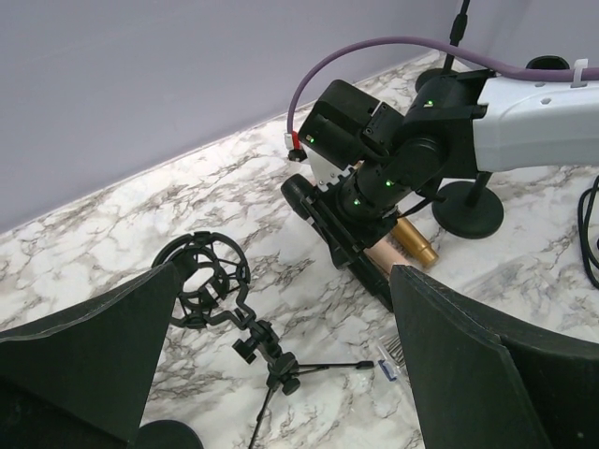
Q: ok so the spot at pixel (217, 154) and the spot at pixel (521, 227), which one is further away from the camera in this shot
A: spot at pixel (217, 154)
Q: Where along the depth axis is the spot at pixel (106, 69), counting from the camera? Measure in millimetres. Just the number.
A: 542
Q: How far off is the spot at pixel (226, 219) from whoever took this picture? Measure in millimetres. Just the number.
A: 614
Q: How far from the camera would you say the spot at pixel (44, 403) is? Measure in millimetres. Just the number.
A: 70
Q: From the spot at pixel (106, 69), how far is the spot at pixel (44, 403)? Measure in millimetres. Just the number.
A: 596
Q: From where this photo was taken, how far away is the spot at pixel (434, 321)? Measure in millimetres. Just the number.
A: 103
